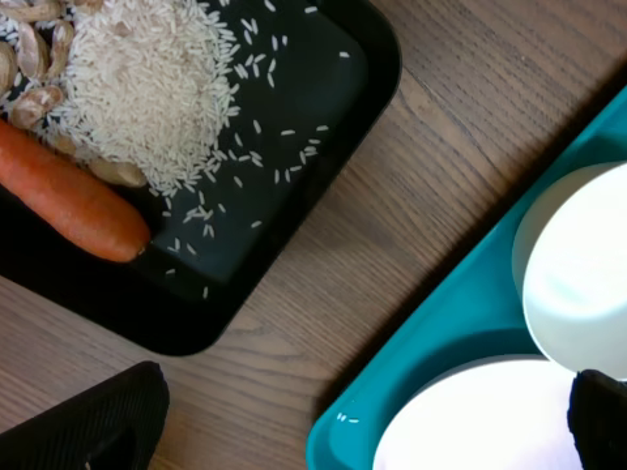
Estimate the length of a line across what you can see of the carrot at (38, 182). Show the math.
True span ≈ 2.5 cm
Edge pixels: (25, 202), (57, 156)
Apparent span = √((57 - 25)² + (202 - 156)²) = 56 px
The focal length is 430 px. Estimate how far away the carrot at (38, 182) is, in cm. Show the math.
Distance = focal length × true span / apparent span = 430 × 2.5 / 56 = 19.2 cm
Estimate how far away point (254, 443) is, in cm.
28.3
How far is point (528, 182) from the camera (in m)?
0.238
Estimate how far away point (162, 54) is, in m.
0.193
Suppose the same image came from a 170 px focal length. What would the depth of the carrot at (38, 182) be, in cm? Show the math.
Distance = focal length × true span / apparent span = 170 × 2.5 / 56 = 7.6 cm
